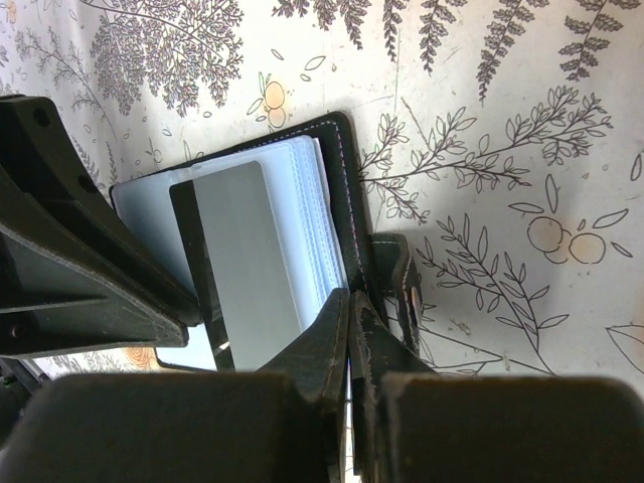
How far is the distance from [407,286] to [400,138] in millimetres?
45

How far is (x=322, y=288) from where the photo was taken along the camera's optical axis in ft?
0.507

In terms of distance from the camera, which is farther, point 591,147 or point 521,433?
point 591,147

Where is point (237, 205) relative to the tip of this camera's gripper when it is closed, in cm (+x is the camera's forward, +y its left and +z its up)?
(2.2, 4.2, 3.4)

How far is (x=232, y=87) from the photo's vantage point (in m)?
0.176

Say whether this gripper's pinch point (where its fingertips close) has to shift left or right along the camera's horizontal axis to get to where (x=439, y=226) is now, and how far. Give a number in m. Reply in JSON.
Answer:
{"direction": "right", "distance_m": 0.026}

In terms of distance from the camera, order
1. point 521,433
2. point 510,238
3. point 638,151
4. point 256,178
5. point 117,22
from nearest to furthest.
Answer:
point 521,433, point 638,151, point 510,238, point 256,178, point 117,22

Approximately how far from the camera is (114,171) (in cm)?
25.3

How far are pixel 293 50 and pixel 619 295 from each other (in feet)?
0.414

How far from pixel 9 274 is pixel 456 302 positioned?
0.183 meters

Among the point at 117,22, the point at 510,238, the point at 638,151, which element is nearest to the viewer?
the point at 638,151

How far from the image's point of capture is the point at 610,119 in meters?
0.096

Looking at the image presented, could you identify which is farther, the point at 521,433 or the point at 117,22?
the point at 117,22

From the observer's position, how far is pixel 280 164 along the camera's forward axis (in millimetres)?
154

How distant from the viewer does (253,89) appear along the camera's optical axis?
0.555 ft

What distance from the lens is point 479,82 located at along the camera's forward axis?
0.114m

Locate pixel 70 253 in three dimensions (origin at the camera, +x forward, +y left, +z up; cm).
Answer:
(17.8, 9.9, -0.5)

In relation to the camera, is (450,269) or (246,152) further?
(246,152)

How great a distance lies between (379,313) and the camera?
142 millimetres

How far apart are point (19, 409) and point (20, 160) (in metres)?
0.343

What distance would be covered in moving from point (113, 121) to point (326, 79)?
149mm

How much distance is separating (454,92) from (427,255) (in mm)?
49

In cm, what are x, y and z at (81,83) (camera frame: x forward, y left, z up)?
(25.7, 13.7, 9.0)

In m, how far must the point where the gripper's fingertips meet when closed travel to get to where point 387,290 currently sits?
0.014

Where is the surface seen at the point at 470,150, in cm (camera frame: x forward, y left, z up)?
(11.9, -4.2, 2.5)

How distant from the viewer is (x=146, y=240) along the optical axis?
0.219 m

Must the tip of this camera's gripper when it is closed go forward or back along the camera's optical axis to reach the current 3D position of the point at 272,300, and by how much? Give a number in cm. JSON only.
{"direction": "forward", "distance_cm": 2.2}
